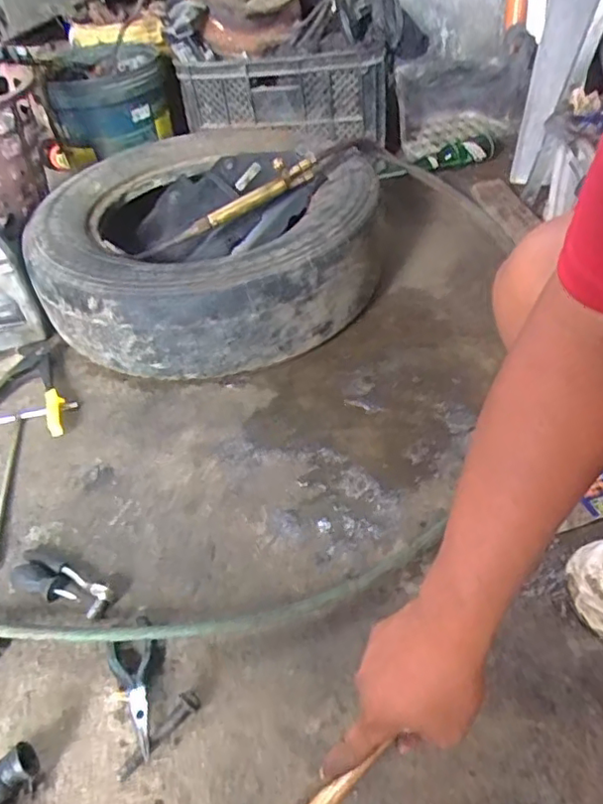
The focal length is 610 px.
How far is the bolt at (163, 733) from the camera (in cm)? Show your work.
Opposite edges: (118, 773), (197, 695)
Physical size across the line of sight ≈ 11.3 cm
Size in the image = √((197 - 118)² + (773 - 695)²) = 111 px
Depth = focal length × physical size / size in the image = 610 × 11.3 / 111 = 62.1 cm
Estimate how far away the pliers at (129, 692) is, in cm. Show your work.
Opposite edges: (143, 640), (142, 761)
Physical size across the line of sight ≈ 13.2 cm
Size in the image = √((143 - 142)² + (761 - 640)²) = 121 px
Depth = focal length × physical size / size in the image = 610 × 13.2 / 121 = 66.5 cm
